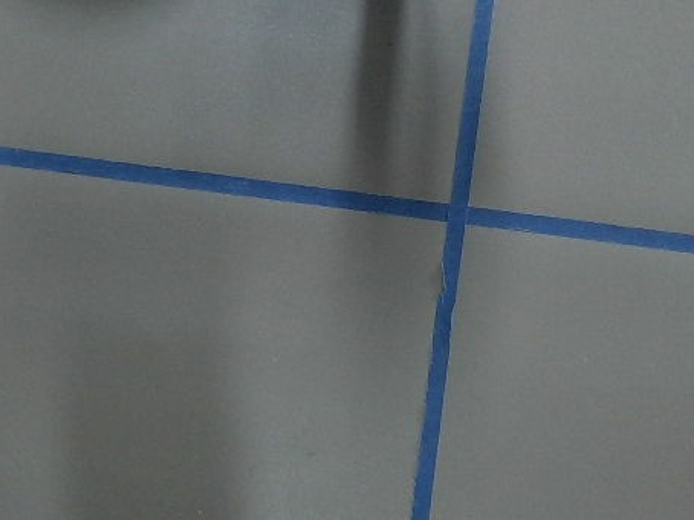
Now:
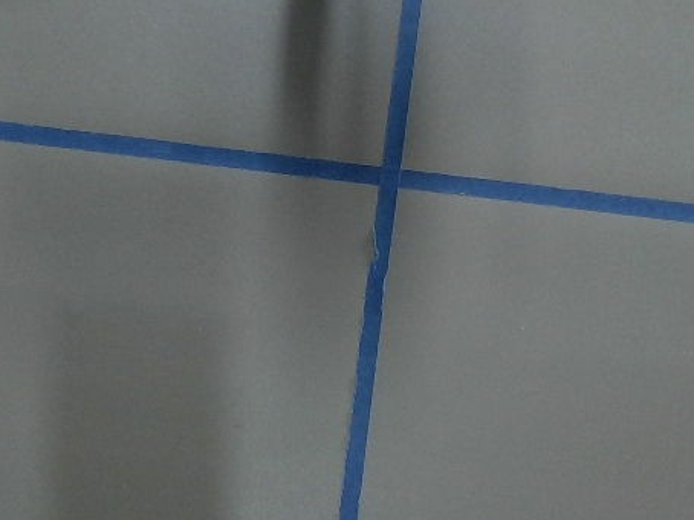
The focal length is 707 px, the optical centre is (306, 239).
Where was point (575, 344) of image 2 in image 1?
[635, 376]
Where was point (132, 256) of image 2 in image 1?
[208, 288]
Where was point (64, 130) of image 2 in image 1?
[145, 166]
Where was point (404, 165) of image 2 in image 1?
[471, 203]
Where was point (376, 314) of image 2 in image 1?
[444, 345]
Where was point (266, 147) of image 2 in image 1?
[339, 184]
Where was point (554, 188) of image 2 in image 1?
[614, 226]
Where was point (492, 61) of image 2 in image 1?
[555, 104]
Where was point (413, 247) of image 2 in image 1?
[479, 281]
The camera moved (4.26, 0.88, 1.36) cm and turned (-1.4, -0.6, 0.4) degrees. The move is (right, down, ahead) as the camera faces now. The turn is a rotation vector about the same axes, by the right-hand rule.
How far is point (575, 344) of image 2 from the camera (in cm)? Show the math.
In image 1: (635, 376)
Lens distortion: small
Without the rotation = (635, 376) rotated by (1.4, 0.6, -0.4) degrees = (643, 356)
Parallax in x = 643 − 575 = 68 px
Pixels from centre = 643 − 306 = 337 px
Depth = (focal length × move right − pixels from centre × move ahead) / parallax = (707 × 4.26 − 337 × 1.36) / 68 = (3011.82 − 458.32) / 68 = 2553.5 / 68 = 37.6 cm
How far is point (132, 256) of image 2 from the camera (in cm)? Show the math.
In image 1: (208, 288)
Lens distortion: small
Without the rotation = (208, 288) rotated by (1.4, 0.6, -0.4) degrees = (216, 271)
Parallax in x = 216 − 132 = 84 px
Pixels from centre = 216 − 306 = -90 px
Depth = (focal length × move right − pixels from centre × move ahead) / parallax = (707 × 4.26 − (-90) × 1.36) / 84 = (3011.82 − (-122.4)) / 84 = 3134.22 / 84 = 37.3 cm
